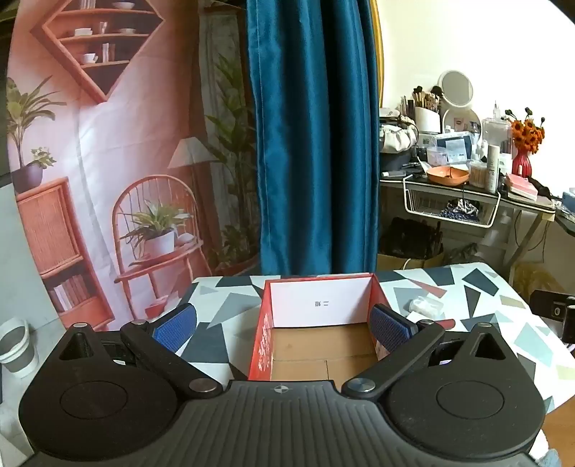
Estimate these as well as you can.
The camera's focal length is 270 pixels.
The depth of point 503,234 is 106.1 centimeters.
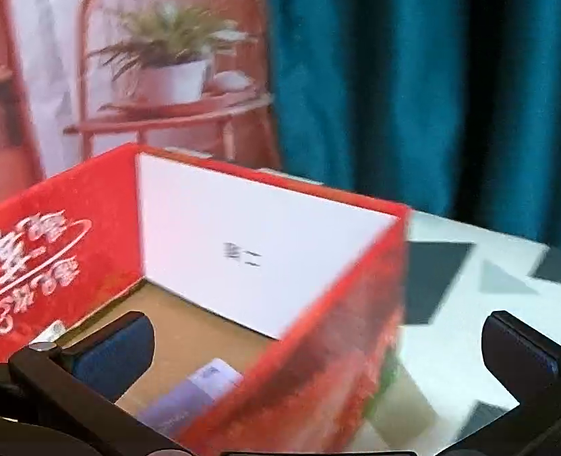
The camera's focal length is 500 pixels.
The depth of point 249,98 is 108.9 centimeters.
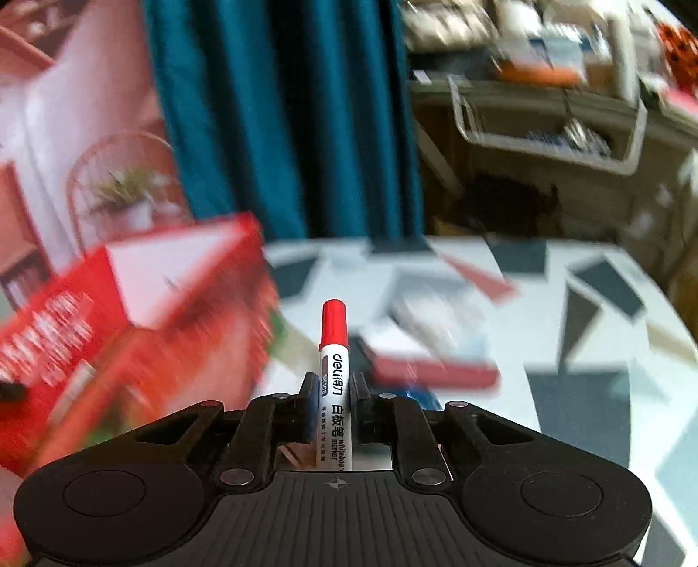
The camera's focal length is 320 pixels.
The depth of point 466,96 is 47.2 centimeters.
